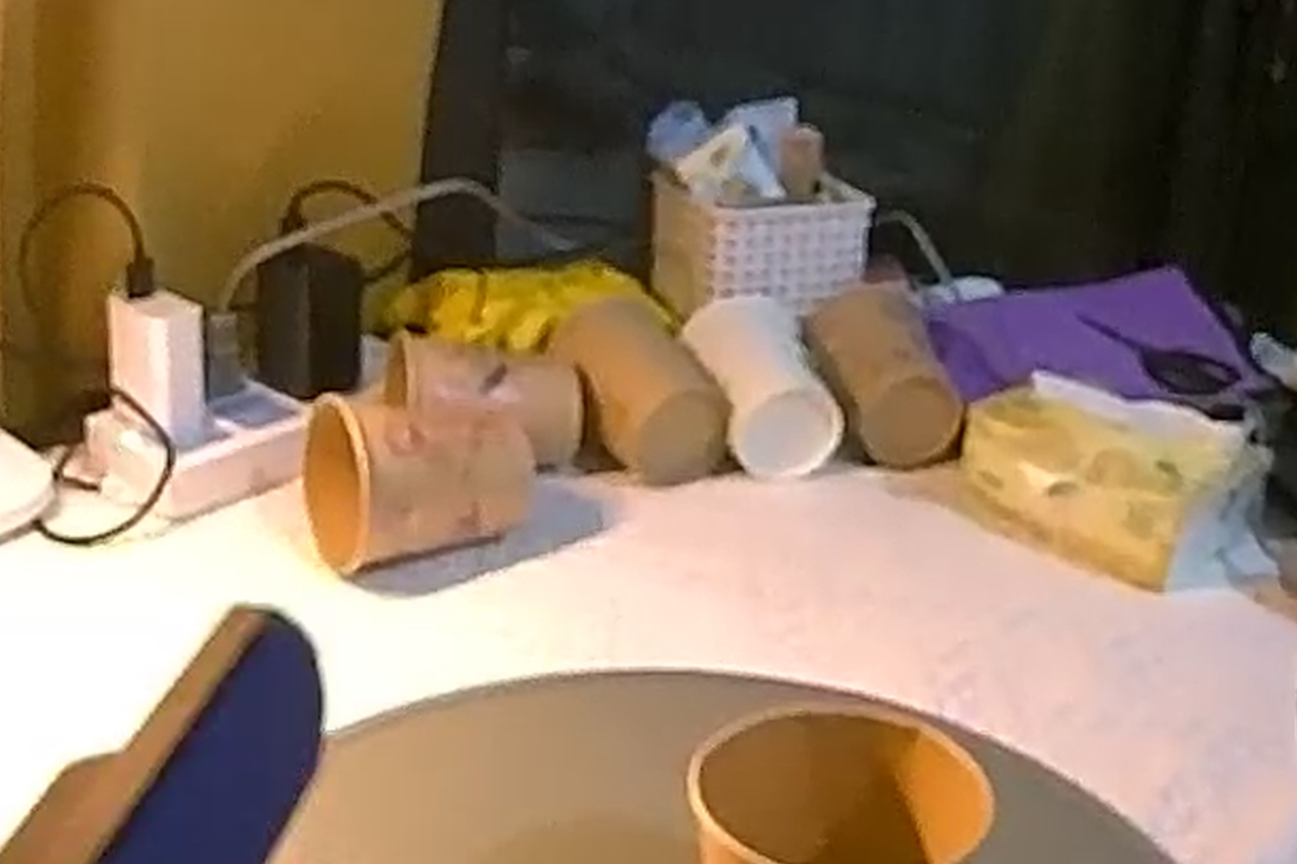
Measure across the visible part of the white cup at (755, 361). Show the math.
True size ~ 10.0 cm
Edges: (727, 297), (805, 473)
Size in the image = sqrt((805 - 727)**2 + (473 - 297)**2) = 193 px
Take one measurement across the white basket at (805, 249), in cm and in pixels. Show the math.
True size ~ 11.5 cm
Edges: (654, 245), (864, 248)
Size in the image = sqrt((864 - 654)**2 + (248 - 245)**2) = 210 px
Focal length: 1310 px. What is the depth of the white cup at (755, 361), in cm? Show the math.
Distance from the camera = focal length * true size / size in the image = 1310 * 10.0 / 193 = 67.9 cm
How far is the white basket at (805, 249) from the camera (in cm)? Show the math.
Distance from the camera = focal length * true size / size in the image = 1310 * 11.5 / 210 = 71.7 cm
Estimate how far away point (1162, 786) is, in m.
0.419
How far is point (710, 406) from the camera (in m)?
0.615
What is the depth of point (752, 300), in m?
0.680
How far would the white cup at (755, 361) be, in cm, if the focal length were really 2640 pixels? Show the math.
Distance from the camera = focal length * true size / size in the image = 2640 * 10.0 / 193 = 136.8 cm
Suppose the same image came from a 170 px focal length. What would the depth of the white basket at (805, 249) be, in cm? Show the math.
Distance from the camera = focal length * true size / size in the image = 170 * 11.5 / 210 = 9.3 cm
